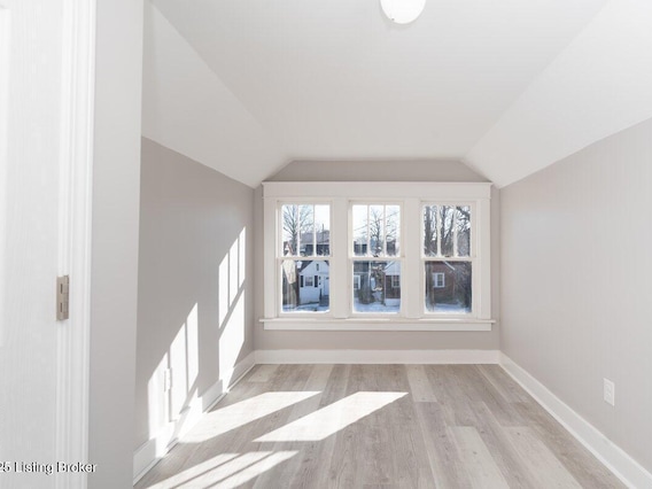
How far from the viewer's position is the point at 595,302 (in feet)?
8.25

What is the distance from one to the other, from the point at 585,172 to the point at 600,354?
1.21 metres

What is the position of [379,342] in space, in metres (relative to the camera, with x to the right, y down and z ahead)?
(0.62, 1.13, 4.43)

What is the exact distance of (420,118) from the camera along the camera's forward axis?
10.0 ft

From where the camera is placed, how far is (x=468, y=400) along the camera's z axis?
3.30 m

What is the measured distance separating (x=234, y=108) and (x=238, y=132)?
351mm

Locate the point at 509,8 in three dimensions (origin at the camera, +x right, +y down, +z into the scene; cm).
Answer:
(80, -103, 167)

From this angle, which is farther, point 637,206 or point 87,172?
point 637,206

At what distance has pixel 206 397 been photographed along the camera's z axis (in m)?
3.14

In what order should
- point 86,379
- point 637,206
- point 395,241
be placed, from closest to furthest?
1. point 86,379
2. point 637,206
3. point 395,241

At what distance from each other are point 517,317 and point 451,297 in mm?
792

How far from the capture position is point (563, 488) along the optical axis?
209 cm

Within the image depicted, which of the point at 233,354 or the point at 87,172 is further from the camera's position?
the point at 233,354

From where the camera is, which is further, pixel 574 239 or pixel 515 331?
pixel 515 331

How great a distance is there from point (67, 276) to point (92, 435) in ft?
1.46

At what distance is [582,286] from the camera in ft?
8.77

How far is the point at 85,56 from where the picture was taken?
1015mm

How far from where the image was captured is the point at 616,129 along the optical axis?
2.25m

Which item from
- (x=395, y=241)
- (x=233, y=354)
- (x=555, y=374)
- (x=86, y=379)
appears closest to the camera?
(x=86, y=379)

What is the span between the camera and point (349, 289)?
14.9 ft

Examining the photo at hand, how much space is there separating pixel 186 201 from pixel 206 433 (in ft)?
5.47

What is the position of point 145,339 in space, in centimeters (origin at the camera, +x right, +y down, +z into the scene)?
(-105, 55, 226)

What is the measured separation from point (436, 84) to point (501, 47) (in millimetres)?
498
